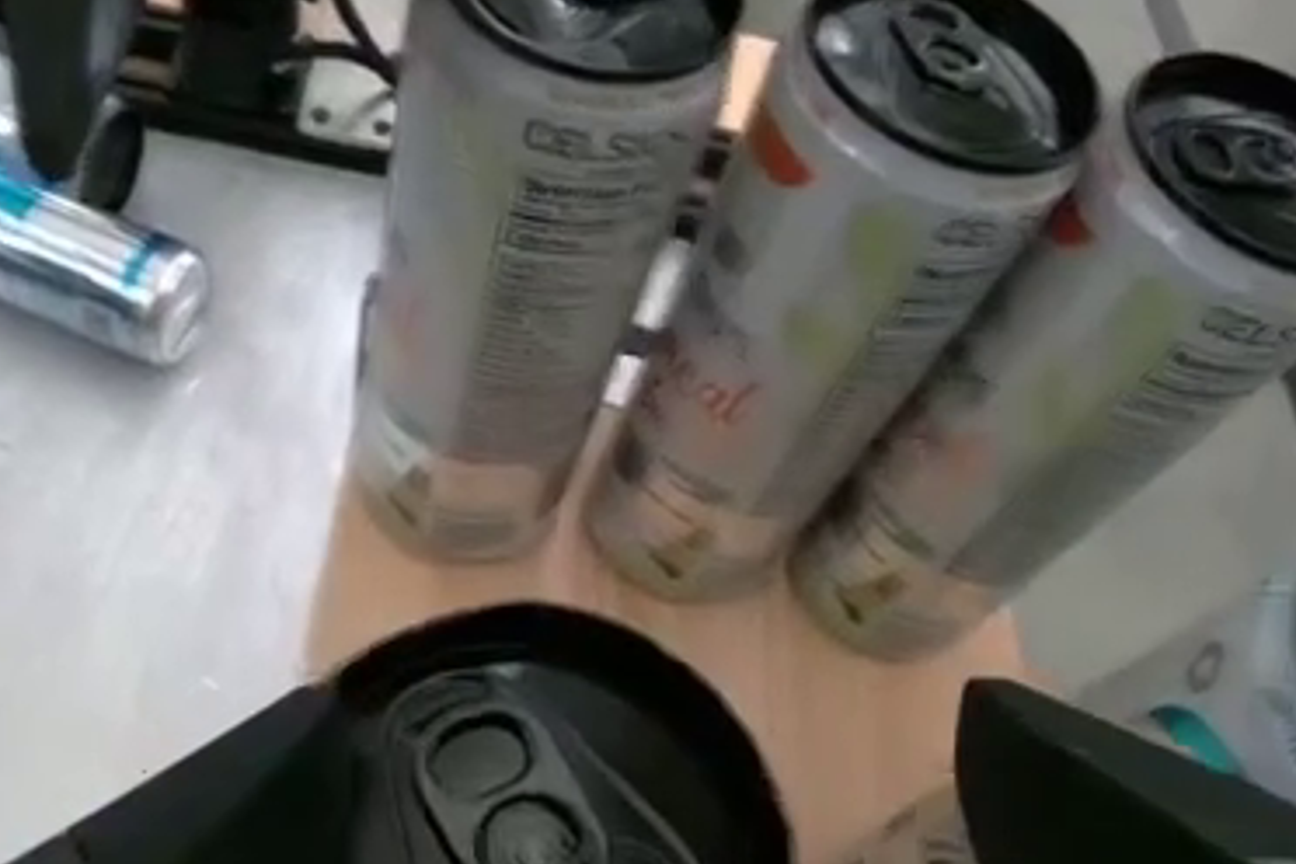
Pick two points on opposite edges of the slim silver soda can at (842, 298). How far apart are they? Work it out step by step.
Physical size ≈ 5.2 cm
Opposite edges: (708, 218), (935, 354)
Apparent size = √((935 − 708)² + (354 − 218)²) = 265 px
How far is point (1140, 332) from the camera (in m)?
0.203
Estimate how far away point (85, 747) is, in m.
0.411
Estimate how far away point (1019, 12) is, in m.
0.203
